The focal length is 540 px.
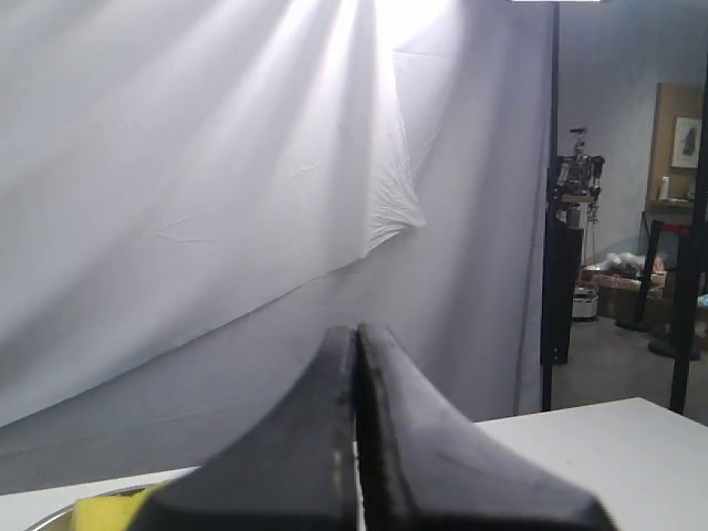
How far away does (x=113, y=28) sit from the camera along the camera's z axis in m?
0.92

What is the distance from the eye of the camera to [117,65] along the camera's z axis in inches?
36.51

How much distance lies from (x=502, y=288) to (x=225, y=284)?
69.0 cm

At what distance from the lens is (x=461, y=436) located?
72 millimetres

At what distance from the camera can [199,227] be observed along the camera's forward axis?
1.03 m

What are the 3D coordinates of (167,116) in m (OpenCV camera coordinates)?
(-0.327, -0.220, 0.969)

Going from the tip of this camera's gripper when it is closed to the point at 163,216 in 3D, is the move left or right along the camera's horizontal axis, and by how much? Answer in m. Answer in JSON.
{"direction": "left", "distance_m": 0.346}

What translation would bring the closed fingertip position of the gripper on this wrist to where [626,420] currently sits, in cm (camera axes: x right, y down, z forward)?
(42.0, 24.4, 72.5)

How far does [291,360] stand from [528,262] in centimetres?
64.4

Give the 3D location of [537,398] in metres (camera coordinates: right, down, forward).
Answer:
(0.493, 0.420, 1.461)

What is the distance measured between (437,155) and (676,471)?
0.75m

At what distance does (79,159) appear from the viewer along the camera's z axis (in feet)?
3.04

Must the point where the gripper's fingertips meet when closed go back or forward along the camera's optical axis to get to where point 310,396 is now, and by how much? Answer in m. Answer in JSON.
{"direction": "back", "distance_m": 0.036}

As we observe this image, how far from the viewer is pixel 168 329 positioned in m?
1.04

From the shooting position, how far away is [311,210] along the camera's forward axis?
1115mm

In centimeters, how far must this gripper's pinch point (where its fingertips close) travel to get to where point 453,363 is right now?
126.6

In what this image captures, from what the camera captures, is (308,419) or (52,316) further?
(52,316)

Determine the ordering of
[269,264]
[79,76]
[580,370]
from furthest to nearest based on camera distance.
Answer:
[580,370] > [269,264] > [79,76]

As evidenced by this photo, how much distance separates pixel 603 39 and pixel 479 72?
7.129ft

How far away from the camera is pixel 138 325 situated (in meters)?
1.01

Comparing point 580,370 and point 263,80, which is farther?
point 580,370

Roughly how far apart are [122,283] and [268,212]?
0.970 ft

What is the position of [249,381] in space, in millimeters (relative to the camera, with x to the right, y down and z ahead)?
(-214, 292, 1140)

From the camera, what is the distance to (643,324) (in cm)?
346.8

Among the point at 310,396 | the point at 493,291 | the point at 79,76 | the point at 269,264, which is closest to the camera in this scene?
the point at 310,396

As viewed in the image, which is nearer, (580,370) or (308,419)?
(308,419)

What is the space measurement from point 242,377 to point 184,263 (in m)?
0.28
